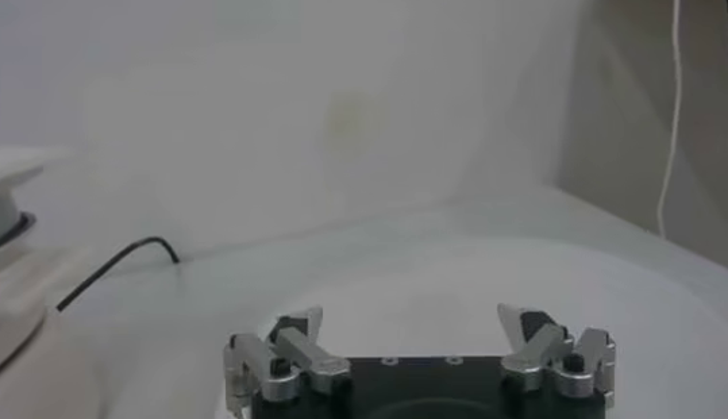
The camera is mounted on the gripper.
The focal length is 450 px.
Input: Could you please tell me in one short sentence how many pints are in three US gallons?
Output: There are 24 US pints in three US gallons.
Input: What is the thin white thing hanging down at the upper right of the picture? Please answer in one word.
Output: Cord
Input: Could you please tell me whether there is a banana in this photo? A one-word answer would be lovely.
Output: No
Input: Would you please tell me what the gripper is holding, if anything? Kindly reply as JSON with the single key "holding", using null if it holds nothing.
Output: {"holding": null}
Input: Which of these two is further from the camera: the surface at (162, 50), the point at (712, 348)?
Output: the surface at (162, 50)
